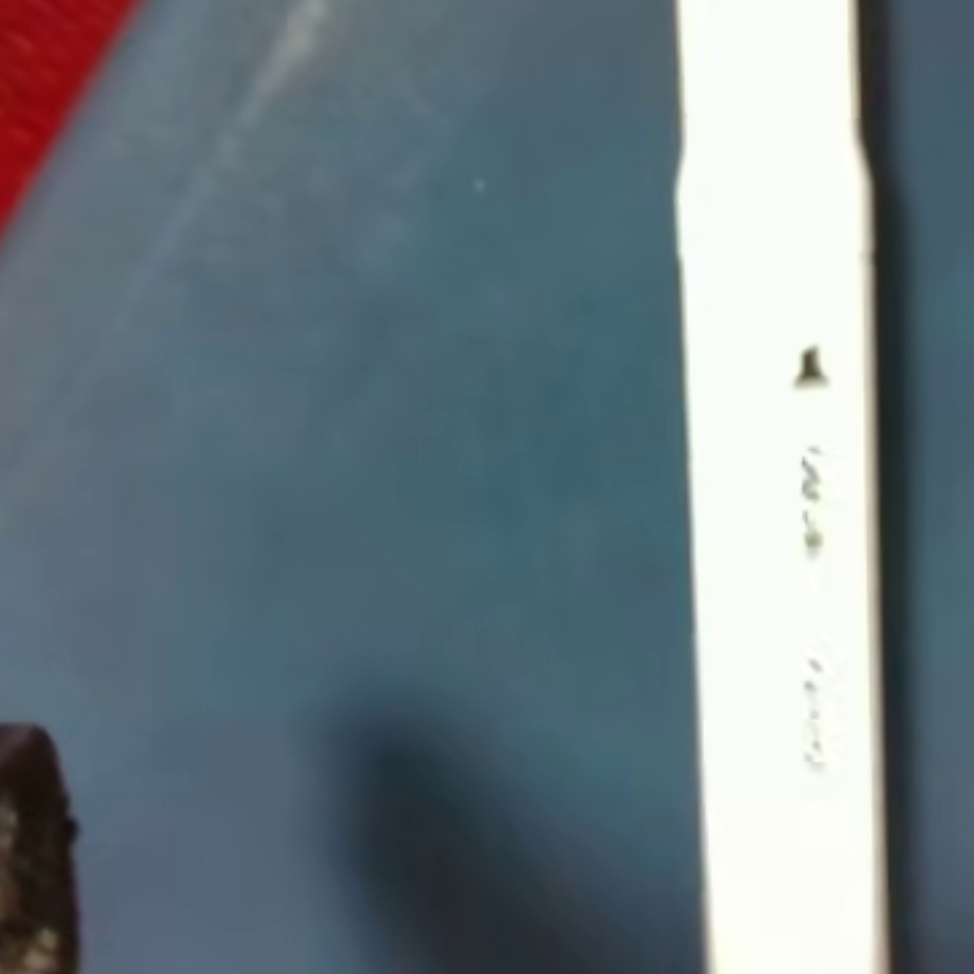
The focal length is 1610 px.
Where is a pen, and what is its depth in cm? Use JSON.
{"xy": [779, 449], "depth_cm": 13.0}
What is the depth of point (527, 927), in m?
0.159
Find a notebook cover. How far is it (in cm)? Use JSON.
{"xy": [366, 473], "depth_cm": 15.0}
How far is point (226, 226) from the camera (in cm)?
14.5
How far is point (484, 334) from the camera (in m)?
0.146
